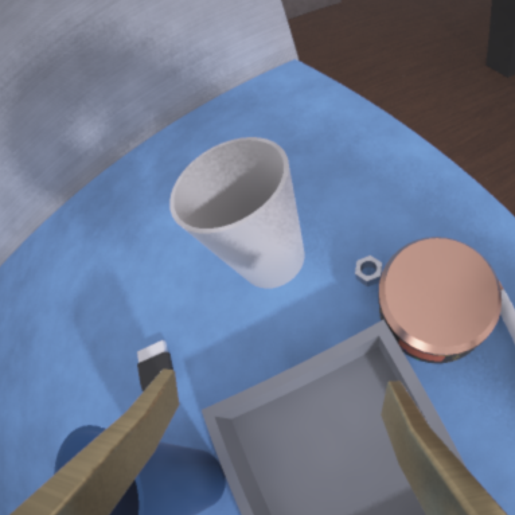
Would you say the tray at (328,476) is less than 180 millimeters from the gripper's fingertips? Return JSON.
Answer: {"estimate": true}
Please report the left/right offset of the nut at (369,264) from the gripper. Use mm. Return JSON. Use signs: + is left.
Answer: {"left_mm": -62}
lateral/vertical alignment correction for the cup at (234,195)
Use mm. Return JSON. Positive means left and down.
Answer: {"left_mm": 43, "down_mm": -66}
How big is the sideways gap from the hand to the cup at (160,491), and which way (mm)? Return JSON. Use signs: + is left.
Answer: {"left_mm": 59}
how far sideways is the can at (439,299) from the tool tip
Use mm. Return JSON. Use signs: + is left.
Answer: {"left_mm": -96}
